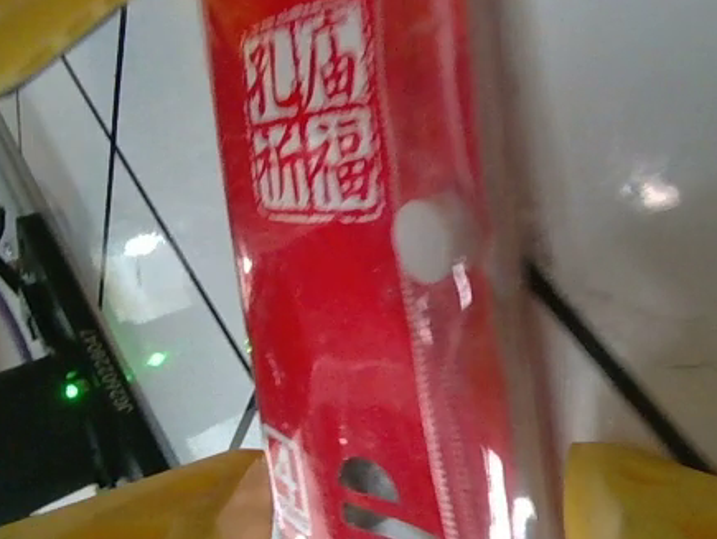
Estimate how far the spot at (116, 358) lies from the spot at (419, 9) in the physical scene. Report lengths in centimetres. Digits only.
Answer:
24.9
Let me know the depth of the spot at (116, 358). Report lengths in centimetres. Digits only.
Answer:
29.6
In the actual world, the spot at (552, 70) is how far from the spot at (513, 96) in centimetres? Digits only.
Answer:
0.7
Could you check which is nearer to the camera, the spot at (463, 271) or the spot at (342, 337)?
Answer:
spot at (463, 271)
How much distance separates the camera from the spot at (419, 9) in centimetres? Digits only.
Answer:
8.8
Which has the lower depth value, the spot at (552, 70) or the spot at (198, 91)?
Answer:
spot at (552, 70)
From this vantage point, how far off is the spot at (513, 96) in centimetres? Digits only.
Answer:
8.7
